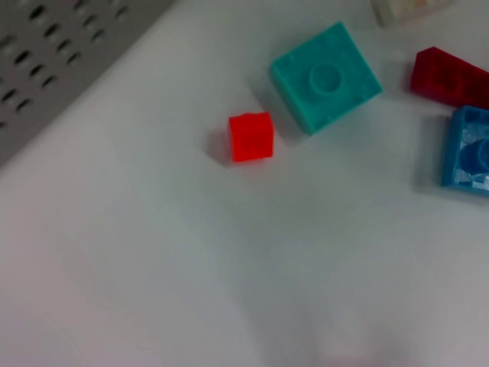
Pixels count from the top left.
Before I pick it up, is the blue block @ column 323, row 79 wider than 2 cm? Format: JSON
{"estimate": true}

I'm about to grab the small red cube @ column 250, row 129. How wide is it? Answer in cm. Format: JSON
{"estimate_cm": 1.6}

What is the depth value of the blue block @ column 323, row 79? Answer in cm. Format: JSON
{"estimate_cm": 17.9}

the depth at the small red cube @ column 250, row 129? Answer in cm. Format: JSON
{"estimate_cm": 17.1}

